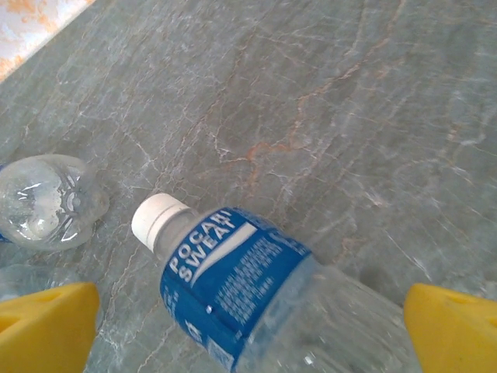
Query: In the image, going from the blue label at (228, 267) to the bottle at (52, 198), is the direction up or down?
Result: Up.
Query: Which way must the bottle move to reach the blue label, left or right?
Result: Right.
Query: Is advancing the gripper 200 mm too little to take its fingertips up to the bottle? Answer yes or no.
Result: No.
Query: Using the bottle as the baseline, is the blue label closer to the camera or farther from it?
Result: Closer.
